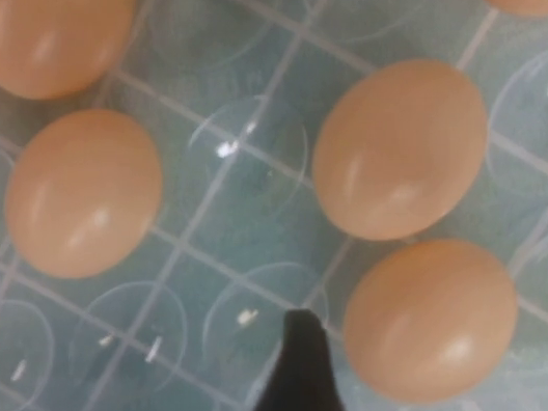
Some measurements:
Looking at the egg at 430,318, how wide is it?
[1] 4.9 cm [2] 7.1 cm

[1]

